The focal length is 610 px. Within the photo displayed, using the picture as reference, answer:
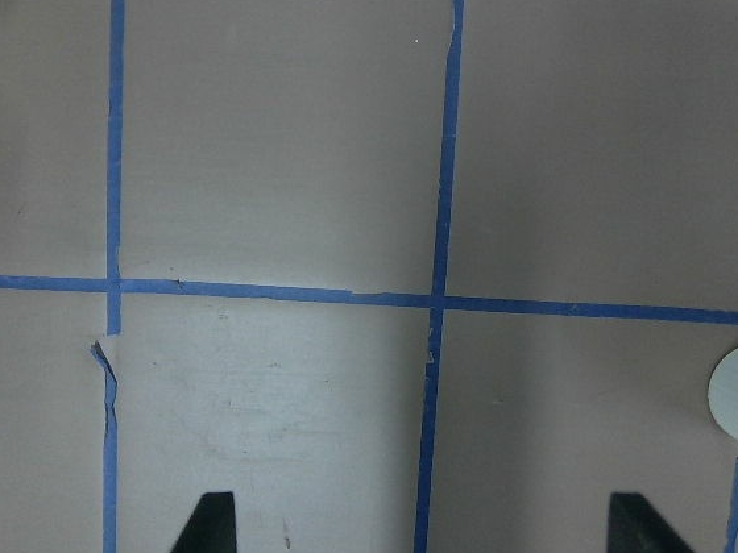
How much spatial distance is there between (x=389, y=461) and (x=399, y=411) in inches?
1.57

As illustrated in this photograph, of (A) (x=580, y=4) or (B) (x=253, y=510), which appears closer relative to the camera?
(A) (x=580, y=4)

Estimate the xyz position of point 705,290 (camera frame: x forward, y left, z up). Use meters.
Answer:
(0.451, -0.249, -0.010)

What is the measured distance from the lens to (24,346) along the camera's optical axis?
45.6 cm

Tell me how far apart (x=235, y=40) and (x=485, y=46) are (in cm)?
17.8

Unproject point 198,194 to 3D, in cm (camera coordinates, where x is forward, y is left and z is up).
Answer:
(44.6, 12.4, 6.0)

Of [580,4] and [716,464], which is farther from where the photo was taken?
[716,464]

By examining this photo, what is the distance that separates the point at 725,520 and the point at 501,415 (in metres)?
0.194

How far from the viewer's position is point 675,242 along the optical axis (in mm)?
448

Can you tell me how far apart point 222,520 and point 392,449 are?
34.3 centimetres

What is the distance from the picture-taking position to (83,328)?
1.493 feet

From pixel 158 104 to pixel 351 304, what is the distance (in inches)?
7.86

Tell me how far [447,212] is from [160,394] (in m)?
0.254

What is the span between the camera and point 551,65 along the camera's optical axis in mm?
437

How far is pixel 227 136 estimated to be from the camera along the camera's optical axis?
44.3cm

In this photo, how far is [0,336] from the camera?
1.495 feet

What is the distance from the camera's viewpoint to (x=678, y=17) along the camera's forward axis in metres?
0.434

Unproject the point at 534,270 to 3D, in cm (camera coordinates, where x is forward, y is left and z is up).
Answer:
(45.0, -12.2, 0.4)

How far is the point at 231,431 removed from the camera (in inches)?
18.16

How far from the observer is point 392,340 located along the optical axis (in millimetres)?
455
